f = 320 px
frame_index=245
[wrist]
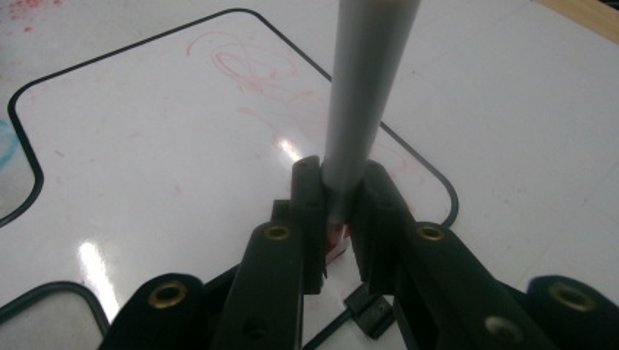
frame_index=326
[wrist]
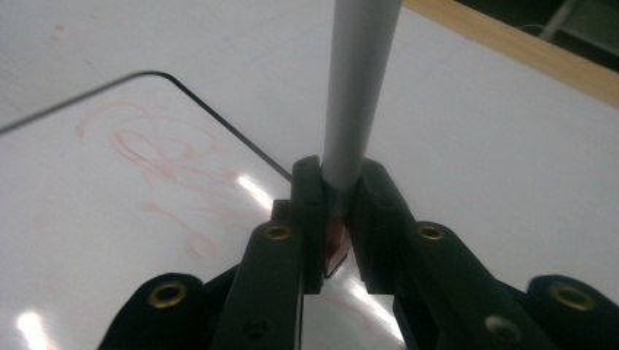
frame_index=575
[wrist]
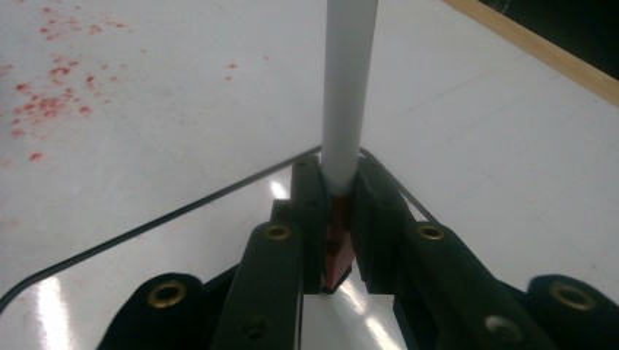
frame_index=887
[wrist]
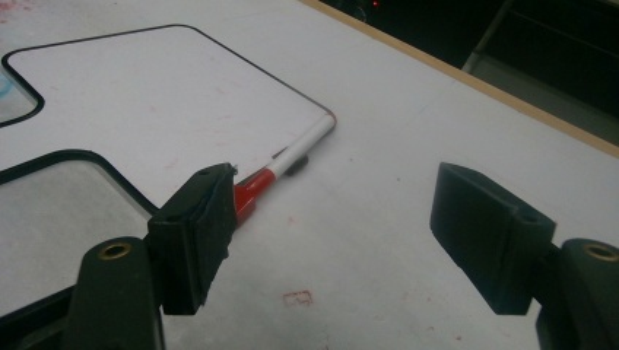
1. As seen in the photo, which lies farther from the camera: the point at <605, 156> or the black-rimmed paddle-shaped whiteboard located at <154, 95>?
point at <605, 156>
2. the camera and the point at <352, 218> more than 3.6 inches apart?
yes
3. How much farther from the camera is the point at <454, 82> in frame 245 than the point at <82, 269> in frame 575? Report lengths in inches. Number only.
3.8
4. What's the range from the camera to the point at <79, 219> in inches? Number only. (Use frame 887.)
6.1
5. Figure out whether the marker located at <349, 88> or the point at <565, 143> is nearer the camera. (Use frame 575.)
marker located at <349, 88>
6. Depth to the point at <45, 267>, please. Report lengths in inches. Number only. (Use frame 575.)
4.4
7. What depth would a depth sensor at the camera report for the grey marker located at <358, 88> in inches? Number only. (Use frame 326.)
2.6
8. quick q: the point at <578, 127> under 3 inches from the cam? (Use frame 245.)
no
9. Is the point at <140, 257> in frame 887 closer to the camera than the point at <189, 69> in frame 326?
yes
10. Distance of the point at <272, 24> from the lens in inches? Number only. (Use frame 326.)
9.7
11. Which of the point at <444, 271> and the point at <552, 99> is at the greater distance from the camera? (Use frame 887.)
point at <552, 99>
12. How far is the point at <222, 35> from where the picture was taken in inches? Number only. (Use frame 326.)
9.0
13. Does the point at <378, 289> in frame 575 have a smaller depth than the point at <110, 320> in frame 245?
yes
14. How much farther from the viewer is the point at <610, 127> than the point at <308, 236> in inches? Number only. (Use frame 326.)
5.1
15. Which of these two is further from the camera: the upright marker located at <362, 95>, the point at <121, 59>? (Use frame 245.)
point at <121, 59>
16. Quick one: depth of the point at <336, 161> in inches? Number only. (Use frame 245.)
3.3
